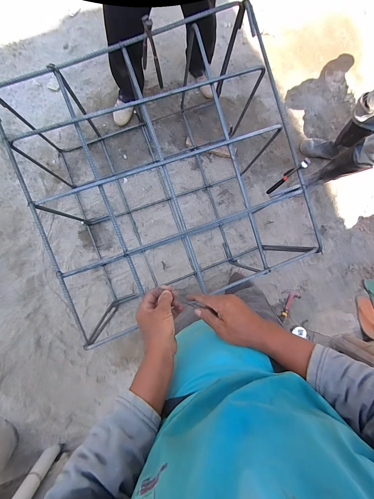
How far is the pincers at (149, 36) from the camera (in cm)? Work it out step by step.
Edge pixels: (147, 15), (160, 88)
Actual size: about 24.7 cm
Apparent size = sqrt((160 - 147)^2 + (88 - 15)^2) = 74 px
Focal length: about 220 px
Depth = focal length * actual size / apparent size = 220 * 24.7 / 74 = 73.4 cm
